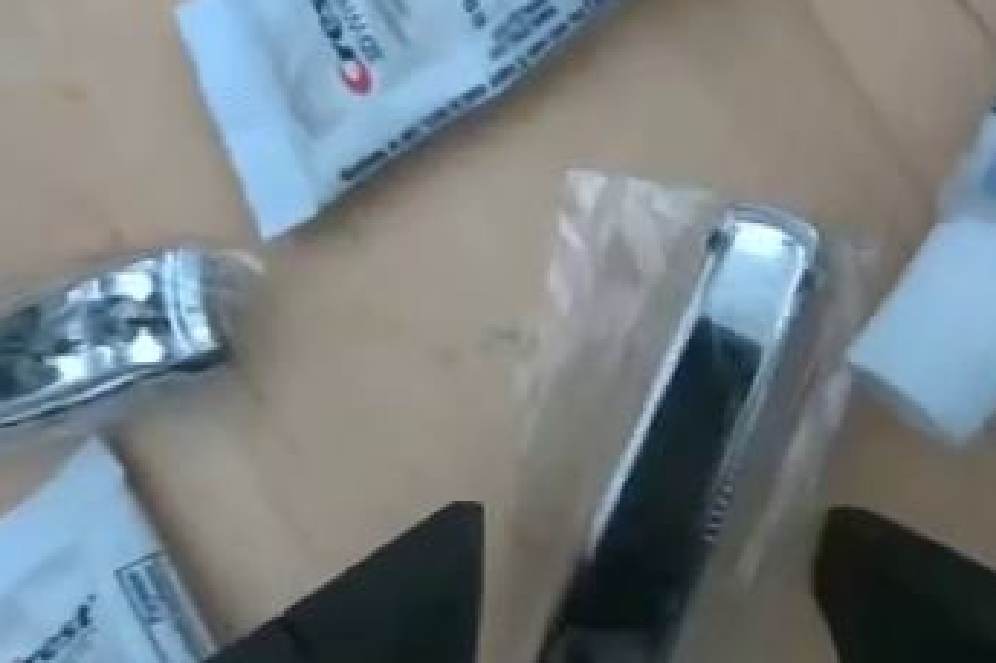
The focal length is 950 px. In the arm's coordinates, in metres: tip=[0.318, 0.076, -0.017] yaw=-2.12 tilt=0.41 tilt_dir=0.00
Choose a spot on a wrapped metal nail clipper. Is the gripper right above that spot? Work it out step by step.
Wrapped metal nail clipper: pixel (667, 479)
Spot straight below the gripper: (679, 537)
Offset right in the picture ≈ -0.001 m
Offset up in the picture ≈ 0.007 m
Picture right, in the arm's axes = (cos(yaw), sin(yaw)) = (cos(-2.12), sin(-2.12)) = (-0.522, -0.853)
Picture up, in the arm's axes = (-sin(yaw), cos(yaw)) = (0.853, -0.522)
Move = offset right * picture right + offset up * picture up = -0.001 * (-0.522, -0.853) + 0.007 * (0.853, -0.522) = (0.006, -0.003) m
Goal = tip + move = (0.318, 0.076) + (0.006, -0.003) = (0.324, 0.073) m
Distance to move = sqrt(0.006^2 + (-0.003)^2) = 0.007 m
Lined up (within 0.02 m)? 0.007 < 0.02, so yes
